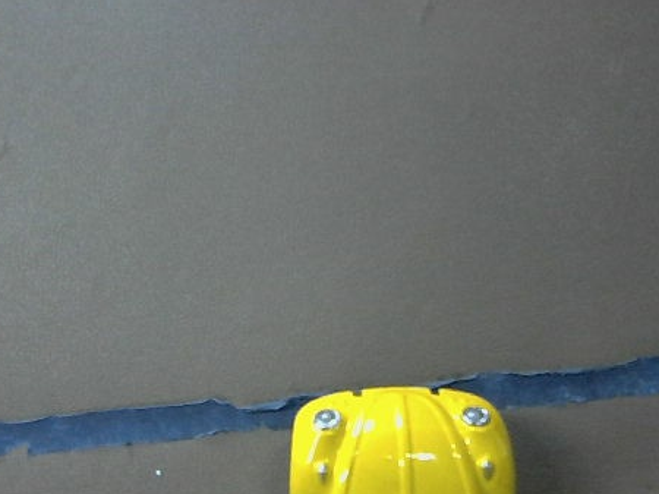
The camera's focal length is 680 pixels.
Seen from the camera, which is farther off, the point at (394,417) or the point at (167,19)?
Answer: the point at (167,19)
Camera distance of the point at (223,441)?
Answer: 17.4 cm
What's the z-distance of the point at (609,239) from the camera?
Answer: 17.6 cm
The point at (306,251) — depth?
Answer: 18.3 cm
Depth of the point at (363,179) from the viewer?
Answer: 18.5 cm
Is distance camera to the point at (527,175) smaller than 26 cm?
Answer: yes
Can you measure the point at (363,179) to the point at (306,251)?
Answer: 2.5 cm
